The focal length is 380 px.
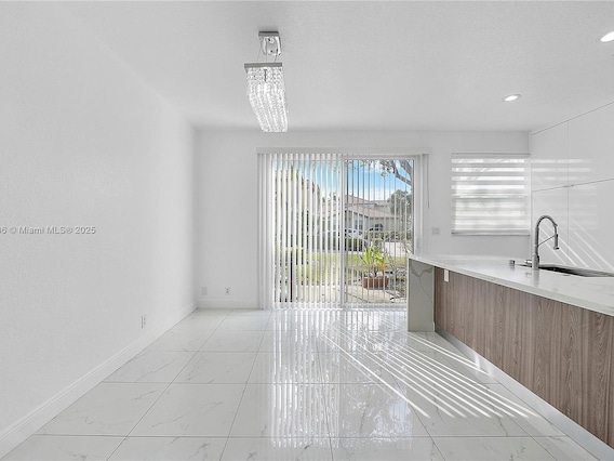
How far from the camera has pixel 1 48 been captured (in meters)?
1.94

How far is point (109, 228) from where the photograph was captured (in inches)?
119

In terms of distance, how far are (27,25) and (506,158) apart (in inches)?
219

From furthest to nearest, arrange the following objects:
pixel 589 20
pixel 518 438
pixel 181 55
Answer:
1. pixel 181 55
2. pixel 589 20
3. pixel 518 438

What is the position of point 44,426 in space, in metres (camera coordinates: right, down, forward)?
(-1.54, 1.15, 2.20)

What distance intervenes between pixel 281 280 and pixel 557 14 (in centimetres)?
421

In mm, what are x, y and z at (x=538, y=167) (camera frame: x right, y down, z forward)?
(3172, -865, 5210)

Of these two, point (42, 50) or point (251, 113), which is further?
point (251, 113)

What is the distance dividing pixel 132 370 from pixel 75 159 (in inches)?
68.0

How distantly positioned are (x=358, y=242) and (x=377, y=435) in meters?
3.55

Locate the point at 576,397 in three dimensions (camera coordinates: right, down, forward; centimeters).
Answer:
(142, 88, 201)

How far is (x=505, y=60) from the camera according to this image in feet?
10.3

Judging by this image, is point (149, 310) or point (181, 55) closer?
point (181, 55)

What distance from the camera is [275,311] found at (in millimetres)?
5331

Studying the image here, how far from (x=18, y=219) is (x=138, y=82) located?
6.50 feet

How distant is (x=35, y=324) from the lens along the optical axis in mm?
2146

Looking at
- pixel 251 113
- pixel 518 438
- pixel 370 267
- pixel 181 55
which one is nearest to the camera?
pixel 518 438

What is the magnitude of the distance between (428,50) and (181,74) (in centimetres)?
215

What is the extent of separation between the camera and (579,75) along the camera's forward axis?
3.44 m

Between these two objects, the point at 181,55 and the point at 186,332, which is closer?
the point at 181,55

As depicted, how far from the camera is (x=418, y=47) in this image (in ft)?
9.58

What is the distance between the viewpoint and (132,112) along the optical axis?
3427mm

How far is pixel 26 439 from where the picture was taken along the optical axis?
81.2 inches
